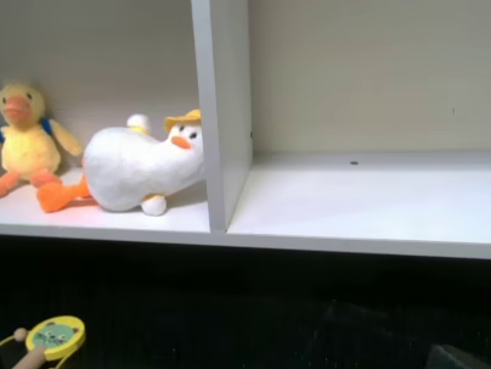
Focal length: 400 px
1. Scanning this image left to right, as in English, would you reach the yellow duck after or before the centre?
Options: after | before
before
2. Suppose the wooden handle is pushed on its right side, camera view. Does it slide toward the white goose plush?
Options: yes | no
no
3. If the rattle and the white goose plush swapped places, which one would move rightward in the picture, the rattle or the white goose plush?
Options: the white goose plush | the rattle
the rattle
